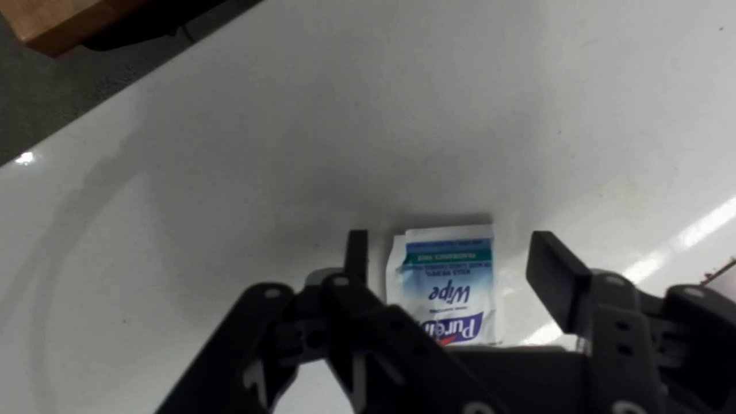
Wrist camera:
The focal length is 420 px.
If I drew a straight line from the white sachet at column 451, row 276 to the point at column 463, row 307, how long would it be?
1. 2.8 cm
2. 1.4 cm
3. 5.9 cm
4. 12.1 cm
2. 1.4 cm
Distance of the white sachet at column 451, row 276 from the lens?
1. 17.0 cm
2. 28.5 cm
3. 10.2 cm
1. 17.0 cm
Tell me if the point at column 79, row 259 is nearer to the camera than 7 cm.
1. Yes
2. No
2. No
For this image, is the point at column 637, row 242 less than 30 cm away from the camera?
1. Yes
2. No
1. Yes
